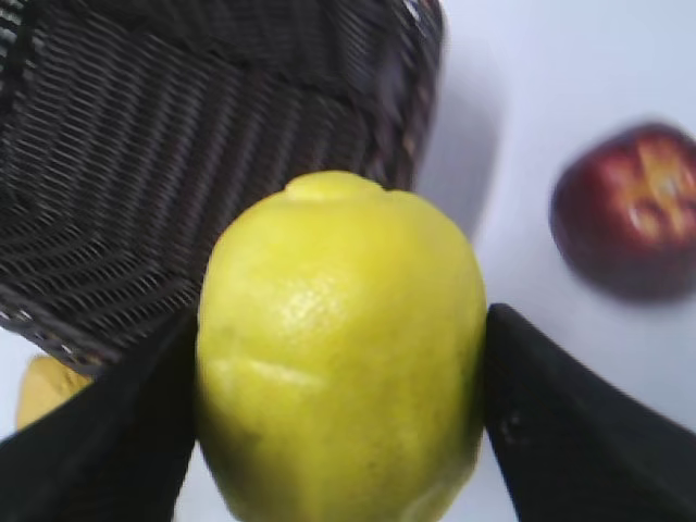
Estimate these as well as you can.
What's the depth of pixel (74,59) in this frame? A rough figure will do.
0.33 meters
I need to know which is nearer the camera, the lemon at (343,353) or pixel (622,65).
The lemon at (343,353)
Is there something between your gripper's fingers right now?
Yes, a yellow object.
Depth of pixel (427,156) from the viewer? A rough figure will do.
0.29 meters
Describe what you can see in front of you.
A rounded yellow object that looks like a lemon is held up close between two dark gripper fingers. Behind it, on a pale surface, are a dark ribbed basket at the upper left and a shiny dark red, round fruit-like object at the right. Part of another yellowish-orange object shows at the lower left.
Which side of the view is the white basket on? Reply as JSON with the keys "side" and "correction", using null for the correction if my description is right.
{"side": "left", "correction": "The basket is black or very dark, not white."}
